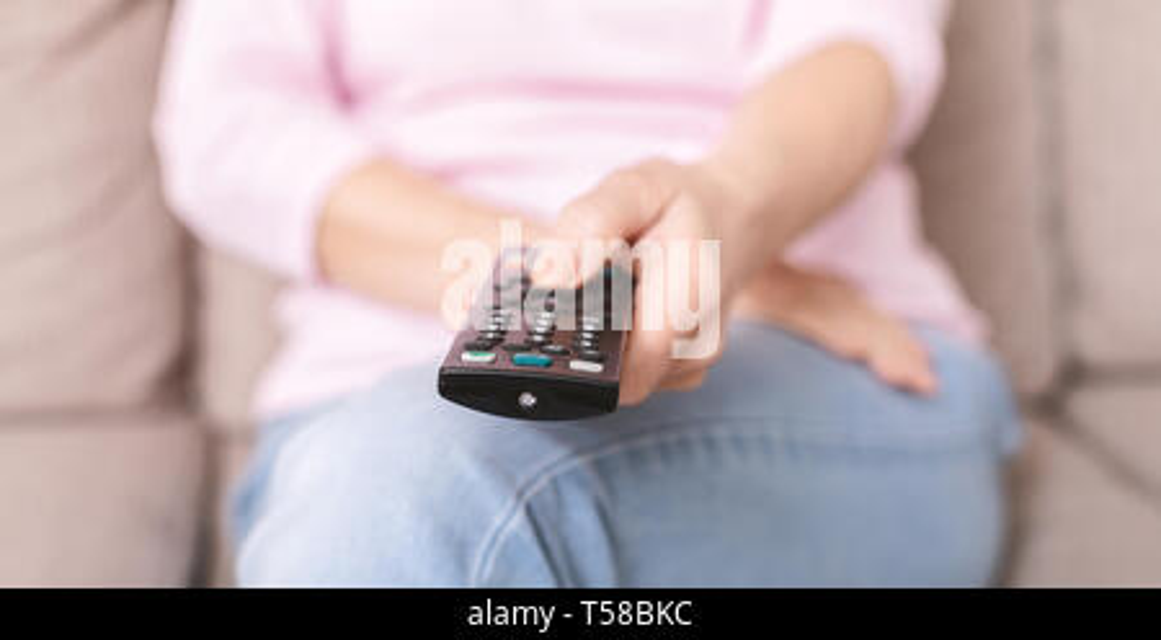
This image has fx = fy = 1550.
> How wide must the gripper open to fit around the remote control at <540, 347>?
0.047m
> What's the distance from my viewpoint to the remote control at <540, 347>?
0.425m
